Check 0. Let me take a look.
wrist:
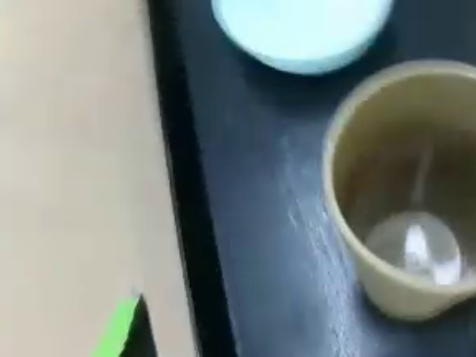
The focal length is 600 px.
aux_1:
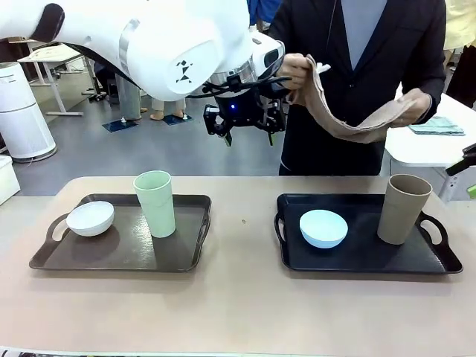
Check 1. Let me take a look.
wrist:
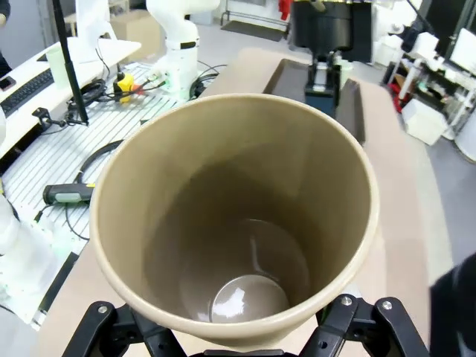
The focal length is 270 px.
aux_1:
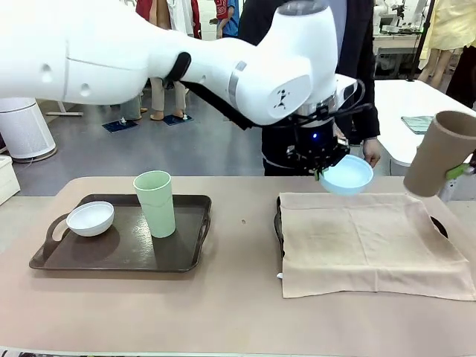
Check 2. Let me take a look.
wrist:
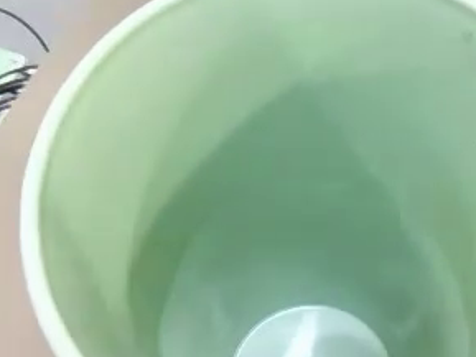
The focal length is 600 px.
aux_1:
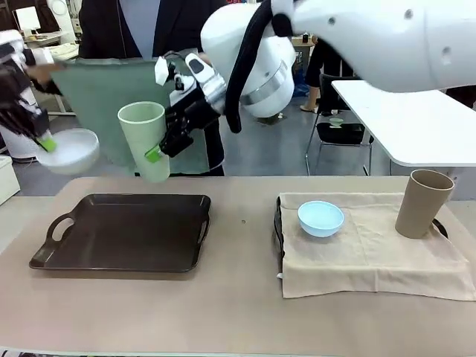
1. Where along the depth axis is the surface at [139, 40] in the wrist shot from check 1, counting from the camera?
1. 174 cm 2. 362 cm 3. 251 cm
3. 251 cm
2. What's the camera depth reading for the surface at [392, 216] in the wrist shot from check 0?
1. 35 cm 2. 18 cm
1. 35 cm
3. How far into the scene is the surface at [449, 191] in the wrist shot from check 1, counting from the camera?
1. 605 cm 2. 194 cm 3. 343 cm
2. 194 cm
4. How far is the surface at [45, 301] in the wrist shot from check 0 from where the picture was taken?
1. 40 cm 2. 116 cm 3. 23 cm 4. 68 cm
1. 40 cm
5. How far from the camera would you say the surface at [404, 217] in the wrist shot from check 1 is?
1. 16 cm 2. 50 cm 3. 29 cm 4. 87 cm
2. 50 cm
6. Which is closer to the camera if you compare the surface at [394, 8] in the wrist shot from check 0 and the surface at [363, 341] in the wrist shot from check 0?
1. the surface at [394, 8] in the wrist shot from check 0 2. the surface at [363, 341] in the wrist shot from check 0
2. the surface at [363, 341] in the wrist shot from check 0
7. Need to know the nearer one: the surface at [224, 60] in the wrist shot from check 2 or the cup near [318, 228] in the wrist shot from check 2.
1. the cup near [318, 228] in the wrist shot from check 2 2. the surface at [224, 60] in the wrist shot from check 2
2. the surface at [224, 60] in the wrist shot from check 2
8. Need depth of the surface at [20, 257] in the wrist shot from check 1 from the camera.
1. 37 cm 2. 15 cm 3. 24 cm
1. 37 cm
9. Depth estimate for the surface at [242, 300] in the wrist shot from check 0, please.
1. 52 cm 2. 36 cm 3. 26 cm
2. 36 cm
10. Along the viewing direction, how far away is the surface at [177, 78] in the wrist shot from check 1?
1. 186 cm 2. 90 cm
2. 90 cm
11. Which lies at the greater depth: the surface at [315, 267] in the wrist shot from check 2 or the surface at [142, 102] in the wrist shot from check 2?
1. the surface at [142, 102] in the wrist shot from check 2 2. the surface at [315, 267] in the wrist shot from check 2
2. the surface at [315, 267] in the wrist shot from check 2
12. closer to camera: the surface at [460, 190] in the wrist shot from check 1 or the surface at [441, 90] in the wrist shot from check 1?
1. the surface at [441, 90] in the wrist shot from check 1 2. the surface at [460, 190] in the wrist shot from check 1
2. the surface at [460, 190] in the wrist shot from check 1
